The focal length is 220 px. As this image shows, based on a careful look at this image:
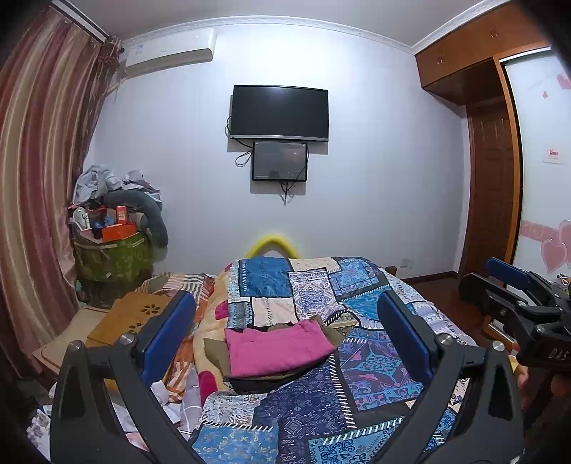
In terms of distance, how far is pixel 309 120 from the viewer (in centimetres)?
149.3

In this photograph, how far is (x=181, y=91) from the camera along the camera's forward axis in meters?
1.385

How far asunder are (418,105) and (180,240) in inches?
99.44

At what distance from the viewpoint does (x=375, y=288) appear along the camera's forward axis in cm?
81.4

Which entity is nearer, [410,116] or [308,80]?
[308,80]

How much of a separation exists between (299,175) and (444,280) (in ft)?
6.642

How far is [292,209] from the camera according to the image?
5.543 feet

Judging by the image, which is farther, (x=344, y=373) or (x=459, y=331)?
(x=459, y=331)

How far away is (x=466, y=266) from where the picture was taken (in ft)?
6.014

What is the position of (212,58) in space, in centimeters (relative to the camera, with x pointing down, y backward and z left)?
(-144.1, -133.9, 62.0)

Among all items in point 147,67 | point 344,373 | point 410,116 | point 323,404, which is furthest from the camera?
point 410,116

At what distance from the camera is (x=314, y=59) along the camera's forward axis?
144.1cm

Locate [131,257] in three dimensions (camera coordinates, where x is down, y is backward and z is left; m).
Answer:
(0.191, -1.226, 1.062)

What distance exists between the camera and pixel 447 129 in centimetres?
169.7

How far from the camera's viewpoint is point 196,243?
165.0 centimetres

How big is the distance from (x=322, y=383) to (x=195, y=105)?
1.865 meters

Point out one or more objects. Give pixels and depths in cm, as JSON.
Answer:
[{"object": "bed", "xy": [375, 378], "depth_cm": 34.0}]

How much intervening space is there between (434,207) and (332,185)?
1160mm
